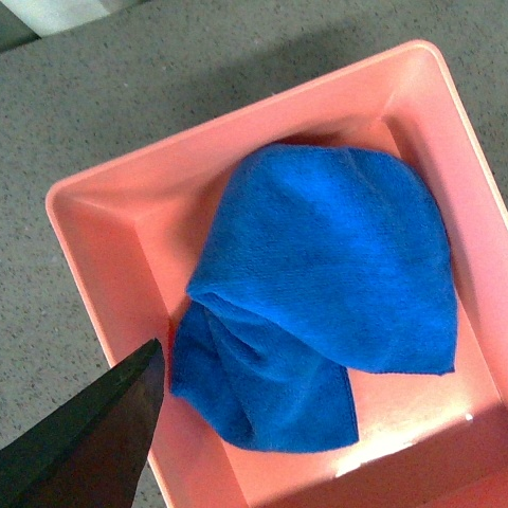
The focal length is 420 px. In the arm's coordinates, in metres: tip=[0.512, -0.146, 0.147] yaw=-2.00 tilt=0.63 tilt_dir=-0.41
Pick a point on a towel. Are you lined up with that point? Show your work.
Towel: pixel (324, 302)
Going straight down, the gripper lands at: (311, 320)
Error right in the image ~ 0.008 m
Error up in the image ~ 0.013 m
Image right, in the arm's axes = (cos(yaw), sin(yaw)) = (cos(-2.00), sin(-2.00)) = (-0.416, -0.909)
Image up, in the arm's axes = (-sin(yaw), cos(yaw)) = (0.909, -0.416)
Move = error right * image right + error up * image up = 0.008 * (-0.416, -0.909) + 0.013 * (0.909, -0.416) = (0.008, -0.013) m
Goal = tip + move = (0.512, -0.146) + (0.008, -0.013) = (0.520, -0.159) m
Length of the move = sqrt(0.008**2 + (-0.013)**2) = 0.015 m
Lined up (within 0.02 m)? 0.015 < 0.02, so yes
